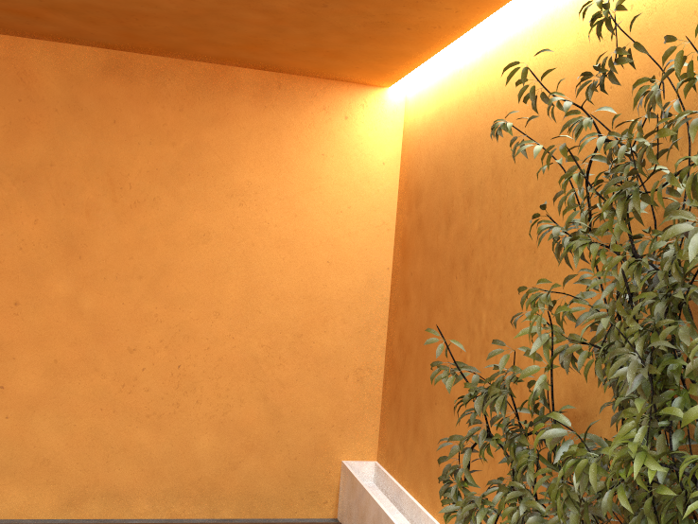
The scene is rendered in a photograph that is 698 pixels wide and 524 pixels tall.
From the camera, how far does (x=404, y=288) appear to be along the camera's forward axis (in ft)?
18.1

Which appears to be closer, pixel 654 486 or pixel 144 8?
pixel 654 486

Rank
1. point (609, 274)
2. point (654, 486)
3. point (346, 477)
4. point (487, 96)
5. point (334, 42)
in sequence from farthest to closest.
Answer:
1. point (346, 477)
2. point (334, 42)
3. point (487, 96)
4. point (609, 274)
5. point (654, 486)

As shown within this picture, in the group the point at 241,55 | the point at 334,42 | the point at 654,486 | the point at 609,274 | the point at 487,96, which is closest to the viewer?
the point at 654,486

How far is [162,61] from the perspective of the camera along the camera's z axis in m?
5.50

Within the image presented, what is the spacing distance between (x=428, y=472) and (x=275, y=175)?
2215mm

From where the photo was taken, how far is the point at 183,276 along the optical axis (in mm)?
5548

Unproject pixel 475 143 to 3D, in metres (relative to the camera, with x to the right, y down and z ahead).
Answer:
(0.67, -0.63, 4.43)

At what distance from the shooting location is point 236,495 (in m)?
5.64

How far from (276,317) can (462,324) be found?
5.50 feet

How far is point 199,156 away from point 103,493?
2.26m

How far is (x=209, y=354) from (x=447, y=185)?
1.98m

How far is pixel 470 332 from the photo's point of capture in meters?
4.28

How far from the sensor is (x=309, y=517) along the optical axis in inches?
227

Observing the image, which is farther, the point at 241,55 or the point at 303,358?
the point at 303,358

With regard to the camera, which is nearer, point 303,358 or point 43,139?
point 43,139

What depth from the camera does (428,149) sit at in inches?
206

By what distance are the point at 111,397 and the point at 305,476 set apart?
139 cm

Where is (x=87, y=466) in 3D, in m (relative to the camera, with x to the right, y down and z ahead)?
(-1.67, 1.31, 5.44)

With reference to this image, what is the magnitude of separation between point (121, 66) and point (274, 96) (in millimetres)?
989

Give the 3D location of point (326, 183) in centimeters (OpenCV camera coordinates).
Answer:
(-15, -53, 574)

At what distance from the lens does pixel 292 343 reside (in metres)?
5.71

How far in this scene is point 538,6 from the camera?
12.3 feet
